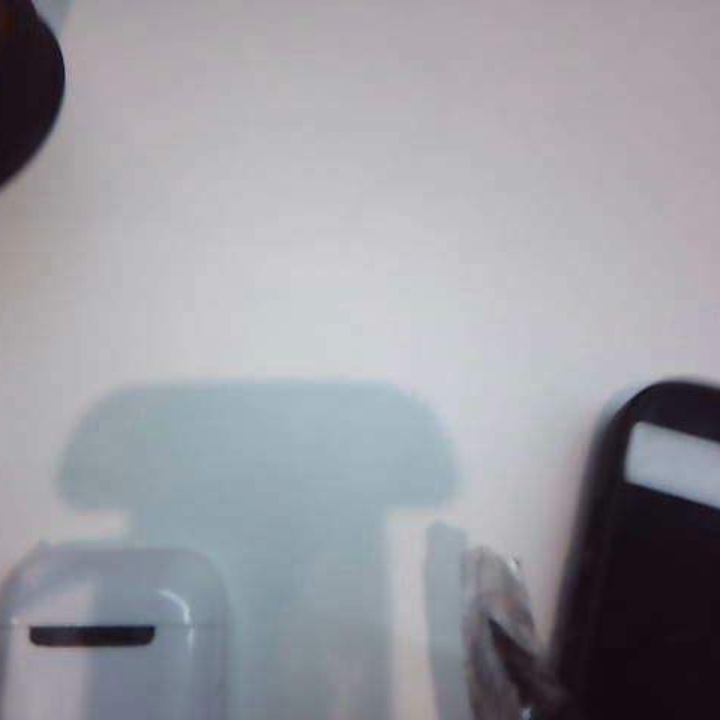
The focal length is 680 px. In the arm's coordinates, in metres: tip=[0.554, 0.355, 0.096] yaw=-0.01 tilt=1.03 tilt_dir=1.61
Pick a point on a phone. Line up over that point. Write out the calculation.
Phone: at (651, 626)
Where the gripper would land: (248, 649)
Gap right in the image ≈ 0.073 m
Gap up in the image ≈ 0.005 m
Image right, in the arm's axes = (cos(yaw), sin(yaw)) = (cos(-0.01), sin(-0.01)) = (1.000, -0.010)
Image up, in the arm's axes = (-sin(yaw), cos(yaw)) = (0.010, 1.000)
Move = gap right × image right + gap up × image up = 0.073 × (1.000, -0.010) + 0.005 × (0.010, 1.000) = (0.073, 0.004) m
Goal = tip + move = (0.554, 0.355) + (0.073, 0.004) = (0.627, 0.359) m
Length of the move = √(0.073² + 0.004²) = 0.073 m
Lined up already (within 0.02 m)? 0.073 ≥ 0.02, so no
